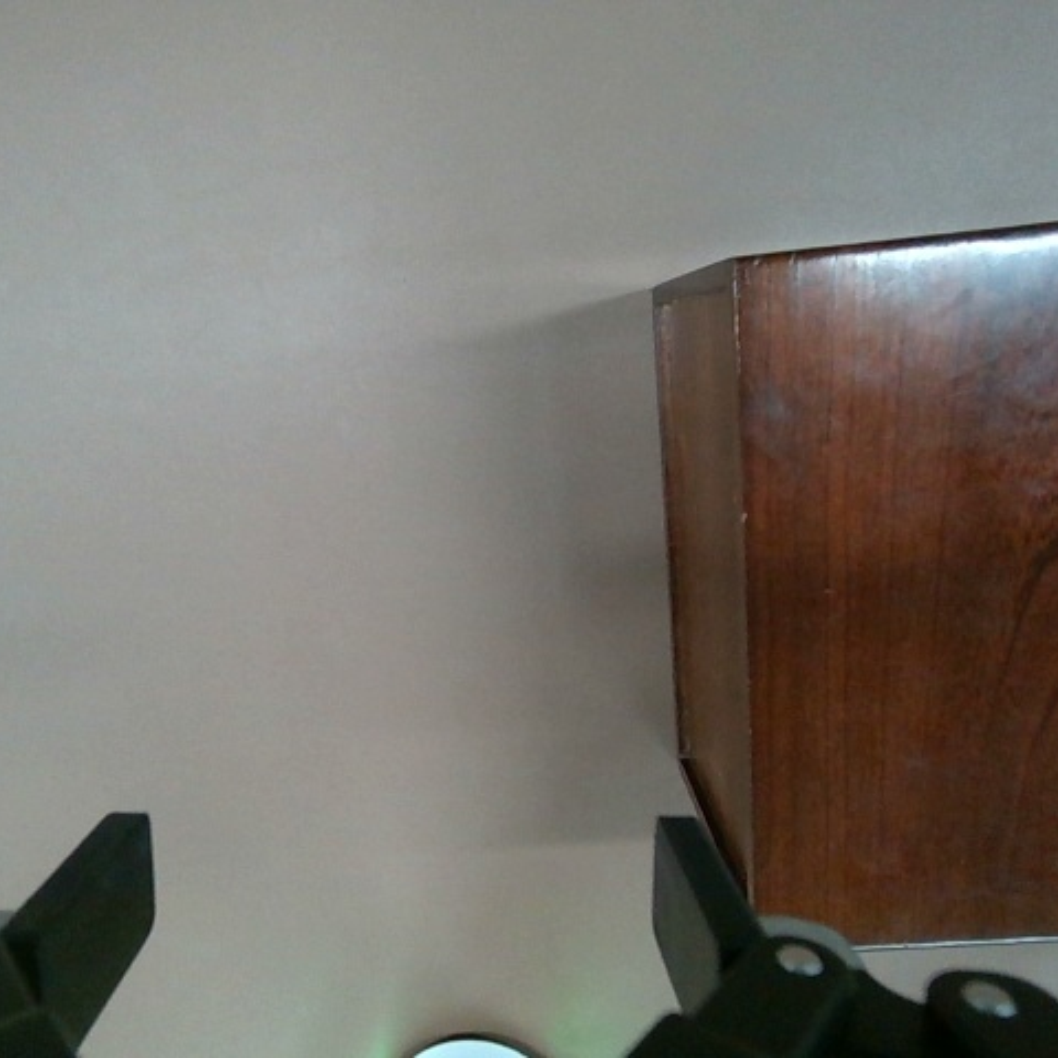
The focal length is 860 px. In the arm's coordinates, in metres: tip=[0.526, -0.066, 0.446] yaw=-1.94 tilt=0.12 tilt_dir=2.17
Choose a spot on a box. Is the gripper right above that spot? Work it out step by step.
Box: at (933, 594)
Going straight down, the gripper lands at: (484, 508)
Gap right in the image ~ 0.212 m
Gap up in the image ~ -0.008 m
Image right, in the arm's axes = (cos(yaw), sin(yaw)) = (cos(-1.94), sin(-1.94)) = (-0.361, -0.933)
Image up, in the arm's axes = (-sin(yaw), cos(yaw)) = (0.933, -0.361)
Move = gap right * image right + gap up * image up = 0.212 * (-0.361, -0.933) + (-0.008) * (0.933, -0.361) = (-0.084, -0.195) m
Target = tip + move = (0.526, -0.066) + (-0.084, -0.195) = (0.442, -0.261) m
Distance to move = sqrt((-0.084)**2 + (-0.195)**2) = 0.212 m
Lined up (within 0.02 m)? 0.212 >= 0.02, so no
